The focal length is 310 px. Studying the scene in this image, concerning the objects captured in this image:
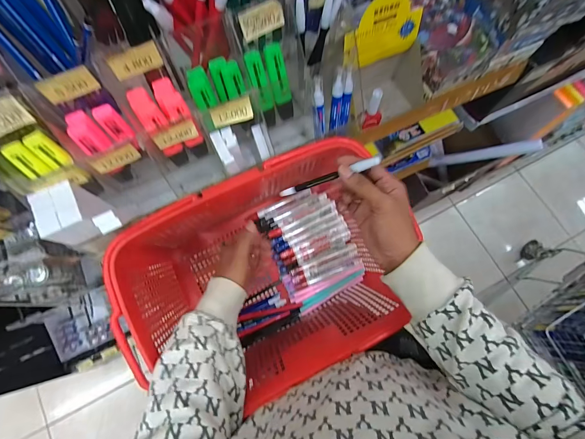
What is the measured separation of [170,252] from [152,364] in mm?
228

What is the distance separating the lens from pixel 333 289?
60.8 cm

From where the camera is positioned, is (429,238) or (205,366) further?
(429,238)

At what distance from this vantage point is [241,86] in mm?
397

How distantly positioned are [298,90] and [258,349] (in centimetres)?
46.2

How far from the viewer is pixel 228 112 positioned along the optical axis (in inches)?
15.31

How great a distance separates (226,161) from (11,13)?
23.5 cm

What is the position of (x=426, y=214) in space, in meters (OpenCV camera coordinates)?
(0.691, -0.027, 1.586)

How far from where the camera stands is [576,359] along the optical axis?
28.64 inches

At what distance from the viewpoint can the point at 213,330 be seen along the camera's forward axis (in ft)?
1.313

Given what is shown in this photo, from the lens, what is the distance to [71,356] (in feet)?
3.601

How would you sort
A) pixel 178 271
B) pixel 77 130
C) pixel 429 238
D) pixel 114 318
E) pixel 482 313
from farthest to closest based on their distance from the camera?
pixel 429 238 > pixel 178 271 > pixel 114 318 > pixel 77 130 > pixel 482 313

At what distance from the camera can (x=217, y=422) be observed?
34.5 centimetres

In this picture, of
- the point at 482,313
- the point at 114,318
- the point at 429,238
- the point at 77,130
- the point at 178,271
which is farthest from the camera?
the point at 429,238

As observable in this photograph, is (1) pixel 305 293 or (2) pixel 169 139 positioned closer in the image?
(2) pixel 169 139

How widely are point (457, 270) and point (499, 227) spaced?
327mm

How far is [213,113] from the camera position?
384mm

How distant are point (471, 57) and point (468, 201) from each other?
134.9 cm

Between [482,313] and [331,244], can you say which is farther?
[331,244]

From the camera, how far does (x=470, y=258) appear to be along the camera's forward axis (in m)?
1.458

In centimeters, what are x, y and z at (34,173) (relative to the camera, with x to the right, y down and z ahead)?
(-30.7, -5.5, 36.7)

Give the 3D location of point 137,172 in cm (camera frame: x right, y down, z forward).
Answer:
(-22.2, -6.7, 44.1)

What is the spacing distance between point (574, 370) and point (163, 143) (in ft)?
3.353
